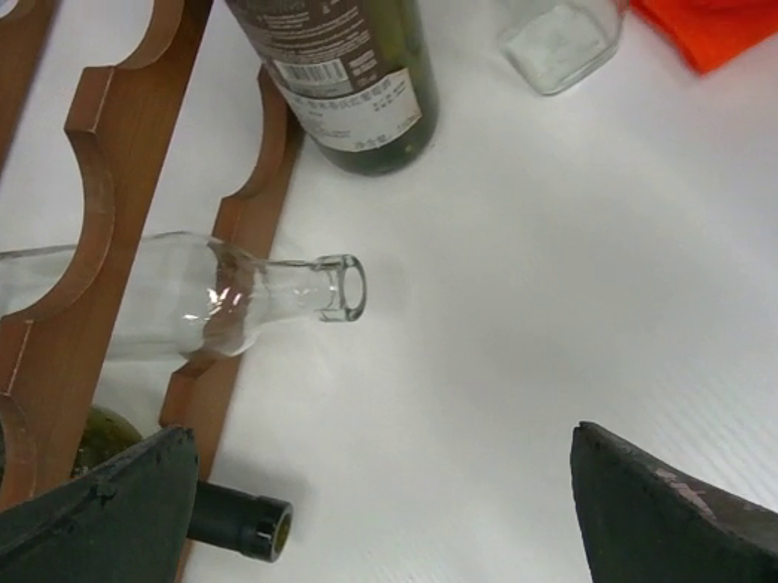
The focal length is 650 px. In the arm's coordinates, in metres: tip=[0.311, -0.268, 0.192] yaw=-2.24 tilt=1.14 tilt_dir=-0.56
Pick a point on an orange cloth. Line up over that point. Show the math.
Orange cloth: at (714, 29)
Where the gripper would land: (471, 482)
Error right in the picture ≈ 0.135 m
Error up in the picture ≈ 0.221 m
Picture right, in the arm's axes = (cos(yaw), sin(yaw)) = (cos(-2.24), sin(-2.24)) = (-0.620, -0.784)
Picture up, in the arm's axes = (-sin(yaw), cos(yaw)) = (0.784, -0.620)
Move = error right * picture right + error up * picture up = 0.135 * (-0.620, -0.784) + 0.221 * (0.784, -0.620) = (0.090, -0.243) m
New position = tip + move = (0.311, -0.268) + (0.090, -0.243) = (0.401, -0.511) m
Distance to move = sqrt(0.090^2 + (-0.243)^2) = 0.259 m
Lined up before the move (within 0.02 m)? 0.259 >= 0.02, so no
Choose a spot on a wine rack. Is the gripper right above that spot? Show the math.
Wine rack: at (52, 335)
Where the gripper would land: (471, 482)
Error right in the picture ≈ -0.128 m
Error up in the picture ≈ 0.046 m
Picture right, in the arm's axes = (cos(yaw), sin(yaw)) = (cos(-2.24), sin(-2.24)) = (-0.620, -0.784)
Picture up, in the arm's axes = (-sin(yaw), cos(yaw)) = (0.784, -0.620)
Move = error right * picture right + error up * picture up = -0.128 * (-0.620, -0.784) + 0.046 * (0.784, -0.620) = (0.115, 0.072) m
New position = tip + move = (0.311, -0.268) + (0.115, 0.072) = (0.426, -0.196) m
Distance to move = sqrt(0.115^2 + 0.072^2) = 0.136 m
Lined up (within 0.02 m)? 0.136 >= 0.02, so no
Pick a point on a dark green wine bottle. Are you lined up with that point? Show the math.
Dark green wine bottle: at (341, 51)
Where the gripper would land: (471, 482)
Error right in the picture ≈ -0.033 m
Error up in the picture ≈ 0.165 m
Picture right, in the arm's axes = (cos(yaw), sin(yaw)) = (cos(-2.24), sin(-2.24)) = (-0.620, -0.784)
Picture up, in the arm's axes = (-sin(yaw), cos(yaw)) = (0.784, -0.620)
Move = error right * picture right + error up * picture up = -0.033 * (-0.620, -0.784) + 0.165 * (0.784, -0.620) = (0.150, -0.076) m
New position = tip + move = (0.311, -0.268) + (0.150, -0.076) = (0.461, -0.344) m
Distance to move = sqrt(0.150^2 + (-0.076)^2) = 0.168 m
Lined up (within 0.02 m)? 0.168 >= 0.02, so no
